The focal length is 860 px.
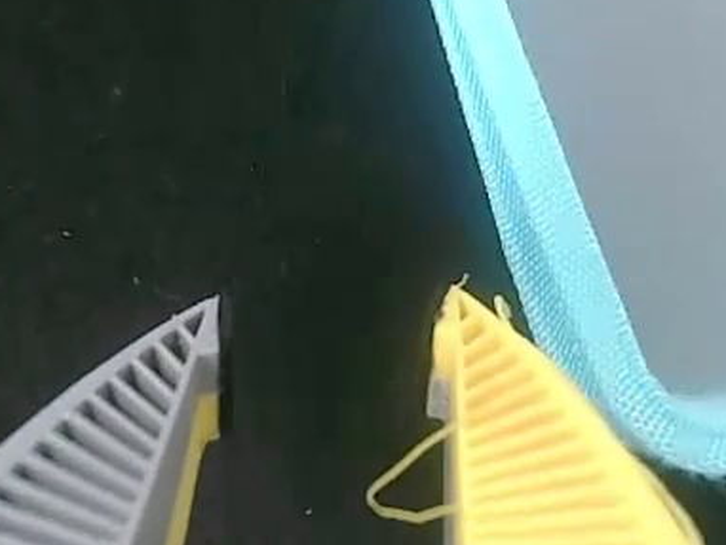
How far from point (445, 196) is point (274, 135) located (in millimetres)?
40

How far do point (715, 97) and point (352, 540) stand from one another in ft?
0.384

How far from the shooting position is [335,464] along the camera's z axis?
17.5 cm

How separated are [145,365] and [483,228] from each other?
0.305 ft

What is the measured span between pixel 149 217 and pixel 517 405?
104mm

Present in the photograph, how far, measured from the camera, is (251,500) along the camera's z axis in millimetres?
173

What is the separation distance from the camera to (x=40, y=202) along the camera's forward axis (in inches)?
7.22

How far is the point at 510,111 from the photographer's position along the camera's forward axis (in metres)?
0.166

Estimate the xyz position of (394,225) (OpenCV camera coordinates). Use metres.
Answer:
(0.007, -0.010, 0.185)

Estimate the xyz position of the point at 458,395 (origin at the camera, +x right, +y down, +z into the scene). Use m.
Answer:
(0.012, 0.015, 0.110)

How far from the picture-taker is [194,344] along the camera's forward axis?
0.383ft

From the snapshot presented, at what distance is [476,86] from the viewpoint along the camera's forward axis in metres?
0.170

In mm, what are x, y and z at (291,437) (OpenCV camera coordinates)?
(-14, 33, 176)

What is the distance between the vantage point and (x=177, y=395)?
0.351ft

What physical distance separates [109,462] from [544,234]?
9.1 centimetres

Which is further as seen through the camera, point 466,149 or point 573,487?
point 466,149

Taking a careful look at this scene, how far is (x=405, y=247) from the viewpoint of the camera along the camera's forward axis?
184 millimetres

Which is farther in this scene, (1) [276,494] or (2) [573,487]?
(1) [276,494]

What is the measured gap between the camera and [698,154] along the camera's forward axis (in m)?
0.184
